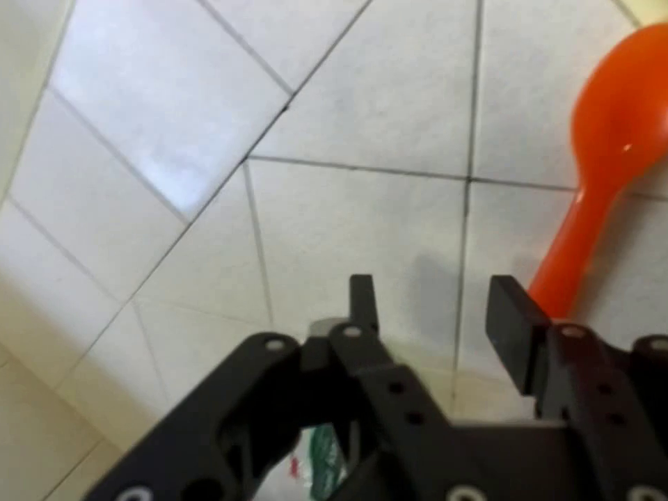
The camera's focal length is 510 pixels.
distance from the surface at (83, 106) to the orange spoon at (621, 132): 0.257 m
